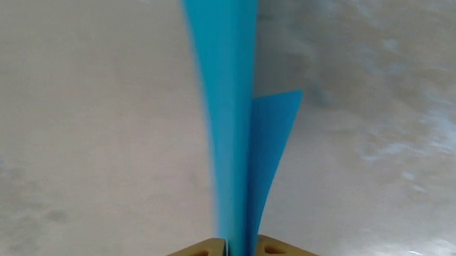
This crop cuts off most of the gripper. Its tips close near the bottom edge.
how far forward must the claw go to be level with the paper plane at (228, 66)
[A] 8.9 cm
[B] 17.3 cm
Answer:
[A] 8.9 cm
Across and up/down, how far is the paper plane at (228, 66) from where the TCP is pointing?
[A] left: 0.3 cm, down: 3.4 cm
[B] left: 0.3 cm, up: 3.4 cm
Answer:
[B] left: 0.3 cm, up: 3.4 cm
